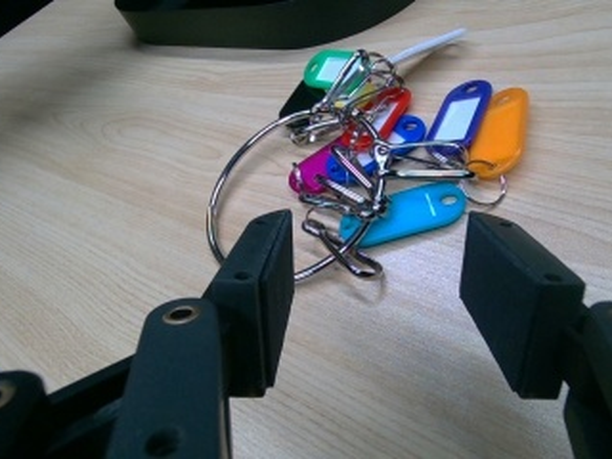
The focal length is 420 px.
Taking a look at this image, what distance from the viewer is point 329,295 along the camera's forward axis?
14.9cm

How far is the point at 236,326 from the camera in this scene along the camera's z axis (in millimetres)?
75

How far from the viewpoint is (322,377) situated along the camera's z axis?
0.434 feet

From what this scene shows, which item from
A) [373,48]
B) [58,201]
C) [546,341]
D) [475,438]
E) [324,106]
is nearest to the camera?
[546,341]

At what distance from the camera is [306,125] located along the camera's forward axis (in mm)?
203

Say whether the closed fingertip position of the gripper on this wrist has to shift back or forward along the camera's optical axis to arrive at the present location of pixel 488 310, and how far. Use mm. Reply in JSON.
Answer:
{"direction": "back", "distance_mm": 25}

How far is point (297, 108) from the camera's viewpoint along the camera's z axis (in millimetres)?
218

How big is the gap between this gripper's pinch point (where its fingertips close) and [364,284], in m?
0.038

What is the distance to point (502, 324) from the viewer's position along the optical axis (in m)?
0.080

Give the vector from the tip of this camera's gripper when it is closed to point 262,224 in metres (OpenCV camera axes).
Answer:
(-0.029, -0.008, -0.012)

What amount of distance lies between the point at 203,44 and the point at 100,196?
0.481 ft

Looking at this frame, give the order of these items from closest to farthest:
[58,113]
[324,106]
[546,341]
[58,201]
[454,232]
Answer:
[546,341] < [454,232] < [324,106] < [58,201] < [58,113]

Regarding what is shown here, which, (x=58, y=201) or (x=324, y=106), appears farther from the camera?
(x=58, y=201)

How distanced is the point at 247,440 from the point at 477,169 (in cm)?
12.2

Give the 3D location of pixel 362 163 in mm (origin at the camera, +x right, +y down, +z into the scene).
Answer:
(24, -28, 175)

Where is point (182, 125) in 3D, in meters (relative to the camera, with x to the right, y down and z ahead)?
(-0.074, -0.064, 0.262)

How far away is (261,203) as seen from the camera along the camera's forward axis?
7.56 inches

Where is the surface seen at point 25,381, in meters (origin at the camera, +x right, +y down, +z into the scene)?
(-0.038, 0.021, 0.061)

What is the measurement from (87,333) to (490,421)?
160 millimetres

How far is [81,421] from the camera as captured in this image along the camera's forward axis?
0.216 feet

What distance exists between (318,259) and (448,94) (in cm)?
9.8

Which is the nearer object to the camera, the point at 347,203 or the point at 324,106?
the point at 347,203

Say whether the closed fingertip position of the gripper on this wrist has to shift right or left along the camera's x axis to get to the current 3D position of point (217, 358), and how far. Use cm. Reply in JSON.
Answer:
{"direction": "left", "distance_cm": 3.2}

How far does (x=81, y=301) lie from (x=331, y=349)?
0.125m

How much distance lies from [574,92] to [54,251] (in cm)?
26.0

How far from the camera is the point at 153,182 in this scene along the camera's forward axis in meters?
0.235

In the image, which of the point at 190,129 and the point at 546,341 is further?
the point at 190,129
